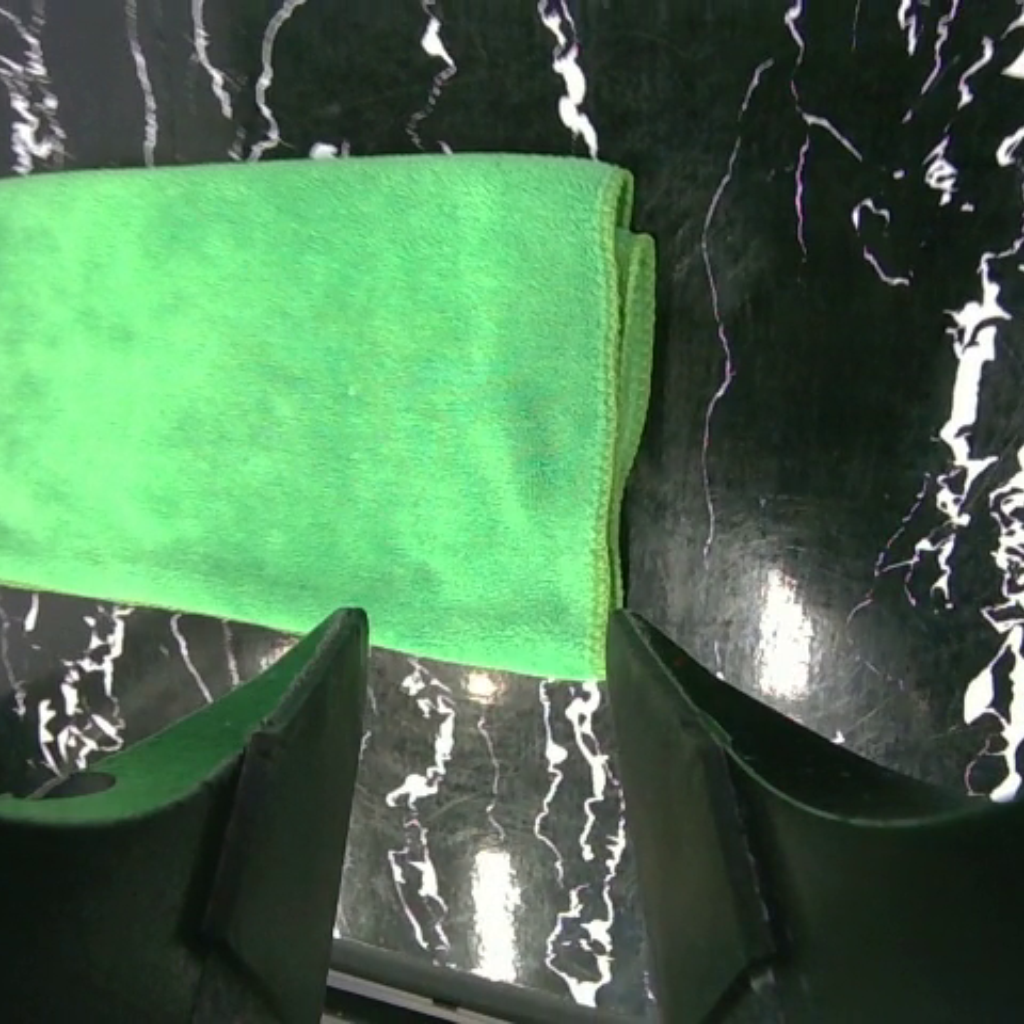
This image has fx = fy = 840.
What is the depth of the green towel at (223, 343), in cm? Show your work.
Real size: about 14.1 cm
Edges: (201, 610), (238, 165)
Apparent size = sqrt((238 - 201)^2 + (610 - 165)^2) = 447 px
Depth = focal length * real size / apparent size = 840 * 14.1 / 447 = 26.5 cm
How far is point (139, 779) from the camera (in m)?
0.076
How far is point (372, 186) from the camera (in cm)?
23.1
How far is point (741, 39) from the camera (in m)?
0.203
